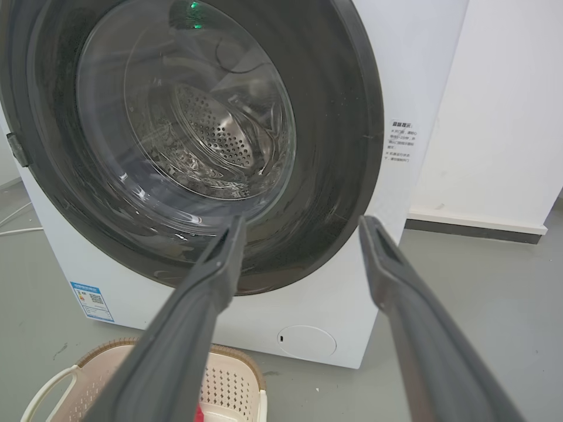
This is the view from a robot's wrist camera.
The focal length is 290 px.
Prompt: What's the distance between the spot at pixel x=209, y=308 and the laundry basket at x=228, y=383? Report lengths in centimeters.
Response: 49.3 cm

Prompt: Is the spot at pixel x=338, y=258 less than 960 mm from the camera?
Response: yes

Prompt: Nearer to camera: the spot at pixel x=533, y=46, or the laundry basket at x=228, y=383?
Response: the laundry basket at x=228, y=383

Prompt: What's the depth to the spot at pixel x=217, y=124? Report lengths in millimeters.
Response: 428 mm

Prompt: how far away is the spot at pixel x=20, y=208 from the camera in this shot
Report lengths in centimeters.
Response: 114.3 cm

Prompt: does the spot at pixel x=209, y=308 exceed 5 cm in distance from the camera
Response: yes

